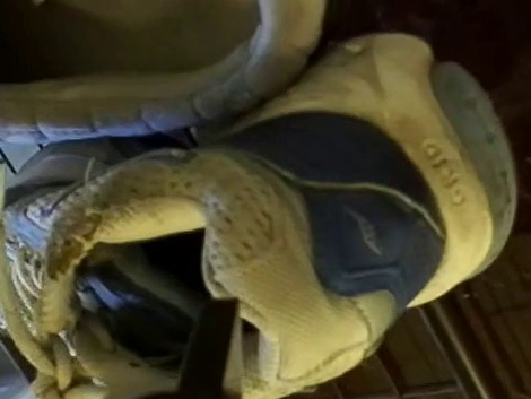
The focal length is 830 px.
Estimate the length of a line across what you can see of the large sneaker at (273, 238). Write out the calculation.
Actual span ≈ 15.8 cm
Edge pixels: (21, 347), (506, 139)
Apparent span = √((506 - 21)² + (347 - 139)²) = 528 px
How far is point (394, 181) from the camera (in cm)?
21.4
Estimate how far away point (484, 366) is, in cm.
31.6
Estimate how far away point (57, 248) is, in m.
0.238
